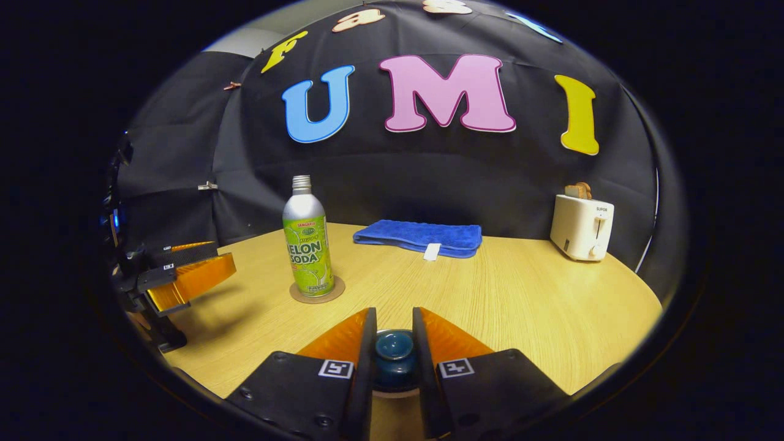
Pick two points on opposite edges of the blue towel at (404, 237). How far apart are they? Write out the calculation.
Real size ≈ 37.5 cm
Endpoints: (354, 234), (480, 242)
Size in the image = √((480 − 354)² + (242 − 234)²) = 126 px
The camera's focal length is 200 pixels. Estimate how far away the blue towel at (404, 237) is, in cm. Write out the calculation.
Depth = focal length × real size ÷ size in the image = 200 × 37.5 ÷ 126 = 59.5 cm
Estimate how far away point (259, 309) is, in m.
0.23
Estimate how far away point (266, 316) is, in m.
0.22
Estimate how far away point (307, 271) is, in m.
0.26
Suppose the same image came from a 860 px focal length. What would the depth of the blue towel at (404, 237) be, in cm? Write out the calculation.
Depth = focal length × real size ÷ size in the image = 860 × 37.5 ÷ 126 = 256.0 cm
